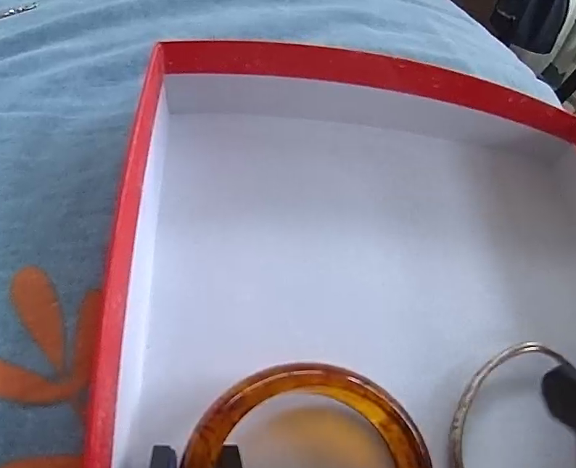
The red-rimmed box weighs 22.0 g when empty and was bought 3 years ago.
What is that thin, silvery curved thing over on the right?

It looks like a thin metal bangle or ring, only partly in view.

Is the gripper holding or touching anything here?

Unclear, but dark tips sit around the amber ring's edge.

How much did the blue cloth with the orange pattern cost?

I can't tell what the cloth cost from a photo.

Estimate the distance from the camera to the red box at (x=136, y=194).

12.6 cm

What is the distance between the spot at (x=393, y=204) and the red box at (x=136, y=194), measured point to point?

10.1 cm

From the camera, how far is the spot at (x=20, y=237)?

13.3 cm

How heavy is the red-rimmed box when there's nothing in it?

The red-rimmed box weighs 22.0 g when empty.

Tell me if the spot at (x=393, y=204) is farther away than the spot at (x=405, y=343). (yes/no)

yes

